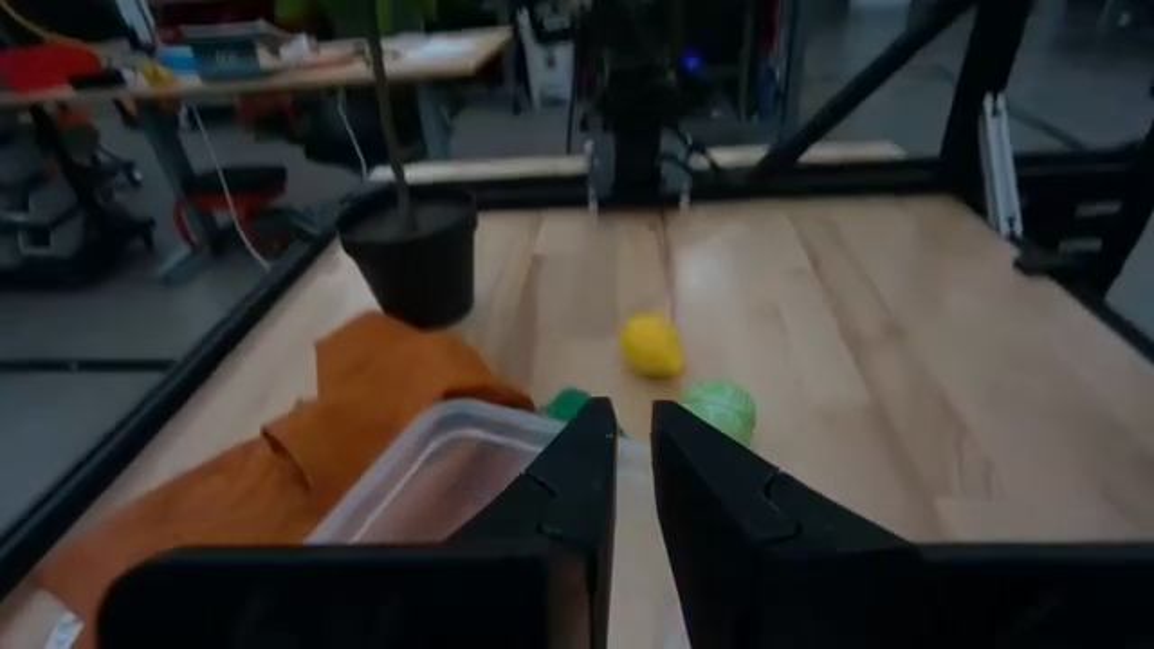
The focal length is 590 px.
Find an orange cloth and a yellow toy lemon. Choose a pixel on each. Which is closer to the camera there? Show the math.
Orange cloth: at (255, 498), depth ≈ 35.6 cm
Yellow toy lemon: at (651, 345), depth ≈ 42.3 cm
Comparison: 35.6 < 42.3
Closer to the camera: orange cloth
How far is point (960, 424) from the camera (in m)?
0.38
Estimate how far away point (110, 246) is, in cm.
266.6
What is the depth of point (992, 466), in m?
0.35
